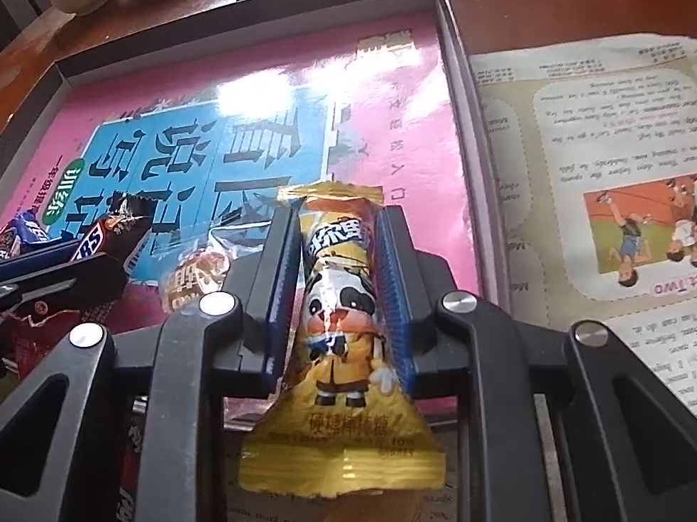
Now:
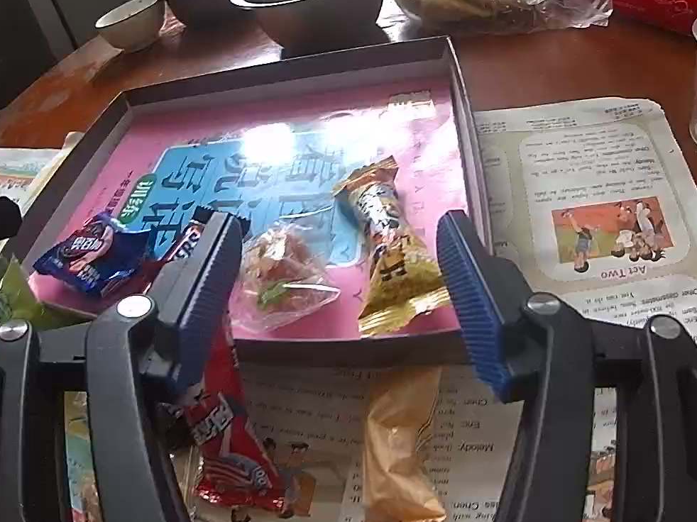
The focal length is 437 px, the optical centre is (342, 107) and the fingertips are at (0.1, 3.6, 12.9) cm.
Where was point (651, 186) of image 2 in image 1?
out of view
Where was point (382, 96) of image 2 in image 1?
[350, 40]
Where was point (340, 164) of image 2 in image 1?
[293, 134]
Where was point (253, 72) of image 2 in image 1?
[195, 23]
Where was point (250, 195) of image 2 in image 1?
[181, 183]
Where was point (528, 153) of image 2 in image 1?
[545, 110]
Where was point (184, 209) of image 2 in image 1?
[107, 204]
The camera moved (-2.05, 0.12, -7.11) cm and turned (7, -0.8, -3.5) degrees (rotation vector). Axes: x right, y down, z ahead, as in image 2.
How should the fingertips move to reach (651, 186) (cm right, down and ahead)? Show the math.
Same point in image 1: out of view, so can't triangulate
Depth by eye ~ 20.2 cm
Right of the camera ~ 17.7 cm
Down from the camera ~ 4.5 cm
From the fingertips = (right, down, depth) - fingertips = (17.7, 4.5, 20.2) - (0.1, 3.6, 12.9) = (17.6, 0.9, 7.3) cm
Between the fingers? no
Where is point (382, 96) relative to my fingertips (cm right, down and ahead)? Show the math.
Same point in image 1: (350, 40)
Lens distortion: small
Without the rotation = (350, 40) rotated by (-7, 0.8, 3.5) degrees = (358, 95)
Shift in x = 358 - 382 = -24 px
Pixels from centre = 358 - 342 = 16 px
Depth = (focal length * move right - pixels from centre * move ahead) / shift = (437 * (-2.05) - 16 * (-7.11)) / (-24) = (-895.85 - (-113.76)) / (-24) = -782.09 / (-24) = 32.6 cm
Right of the camera = (x - centre x) * depth / focal length = (382 - 342) * 32.6 / 437 = 3.0 cm
Down from the camera = (y - centre y) * depth / focal length = (96 - 107) * 32.6 / 437 = -0.8 cm
From the fingertips = (right, down, depth) - fingertips = (3.0, -0.8, 32.6) - (0.1, 3.6, 12.9) = (2.9, -4.4, 19.7) cm
Between the fingers? no
